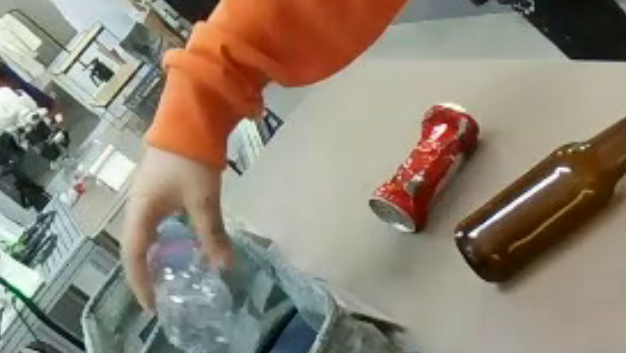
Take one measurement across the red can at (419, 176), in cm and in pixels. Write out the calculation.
Actual span ≈ 12.5 cm
Endpoints: (390, 222), (462, 110)
Apparent span = sqrt((462 - 390)^2 + (222 - 110)^2) = 133 px
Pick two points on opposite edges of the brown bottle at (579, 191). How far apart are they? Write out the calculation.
Actual span ≈ 5.1 cm
Endpoints: (552, 155), (595, 212)
Apparent span = sqrt((595 - 552)^2 + (212 - 155)^2) = 71 px
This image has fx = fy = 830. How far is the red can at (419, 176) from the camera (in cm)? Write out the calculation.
Depth = focal length * actual span / apparent span = 830 * 12.5 / 133 = 78.0 cm
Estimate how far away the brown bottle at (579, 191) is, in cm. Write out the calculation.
Depth = focal length * actual span / apparent span = 830 * 5.1 / 71 = 59.6 cm
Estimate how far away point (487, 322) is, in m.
0.601
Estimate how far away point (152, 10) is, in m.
4.534
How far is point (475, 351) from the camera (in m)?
0.590
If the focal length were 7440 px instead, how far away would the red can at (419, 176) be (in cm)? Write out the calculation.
Depth = focal length * actual span / apparent span = 7440 * 12.5 / 133 = 699.2 cm
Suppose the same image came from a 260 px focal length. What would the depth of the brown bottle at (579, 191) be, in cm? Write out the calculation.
Depth = focal length * actual span / apparent span = 260 * 5.1 / 71 = 18.7 cm
